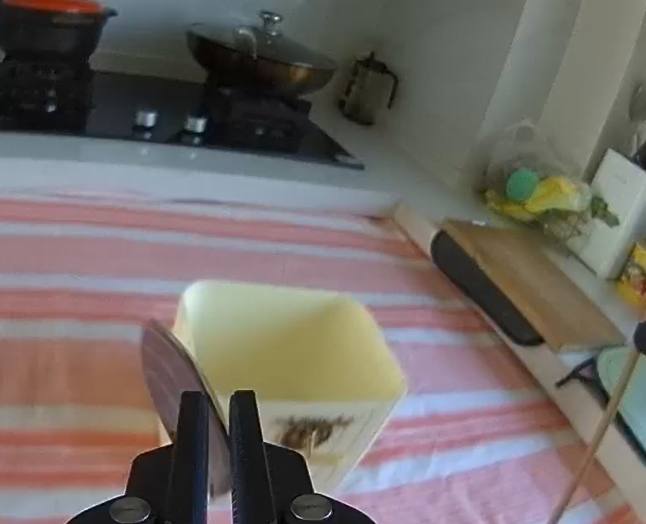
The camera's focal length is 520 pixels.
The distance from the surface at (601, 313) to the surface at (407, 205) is 0.399 m.
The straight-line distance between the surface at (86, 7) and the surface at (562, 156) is 1.025 m.
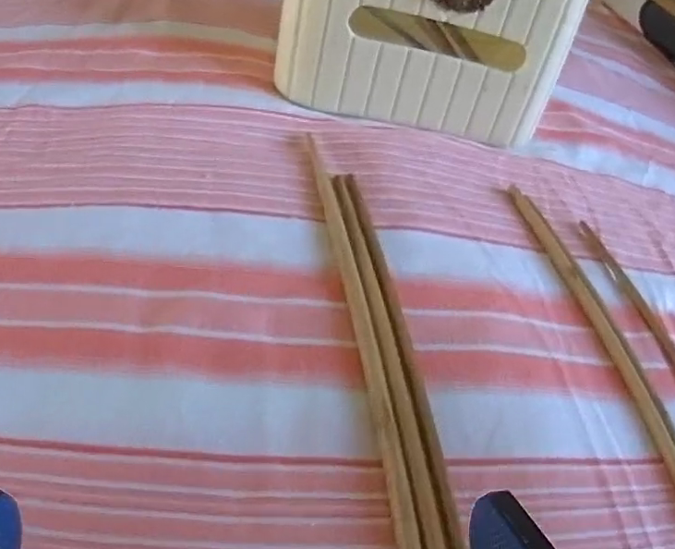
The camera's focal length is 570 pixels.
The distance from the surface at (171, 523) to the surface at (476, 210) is 0.200 m.
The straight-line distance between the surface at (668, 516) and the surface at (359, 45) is 0.257 m.
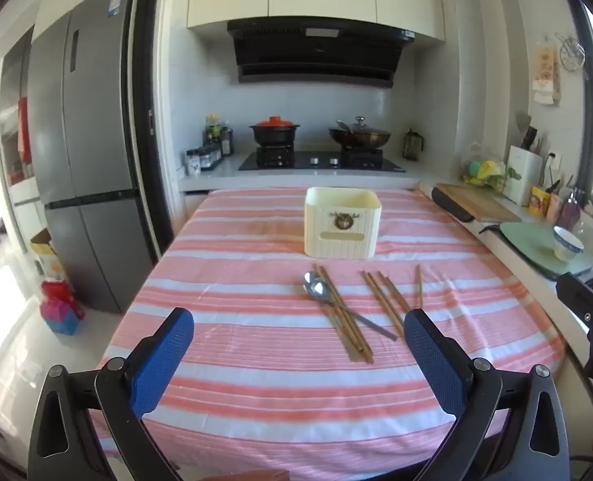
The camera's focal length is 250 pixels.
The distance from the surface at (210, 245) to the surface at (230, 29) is 0.983 m.
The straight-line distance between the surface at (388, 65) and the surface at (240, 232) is 1.212 m.
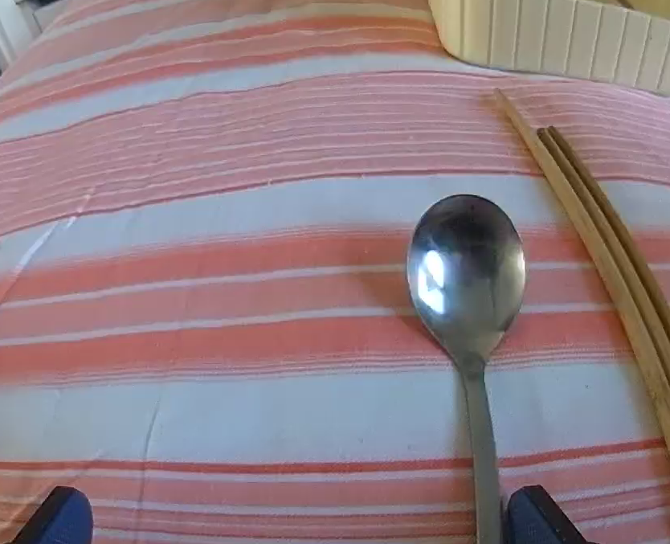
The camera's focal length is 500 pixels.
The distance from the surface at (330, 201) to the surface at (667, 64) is 0.216 m.
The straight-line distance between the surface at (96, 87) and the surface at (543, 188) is 0.255 m.
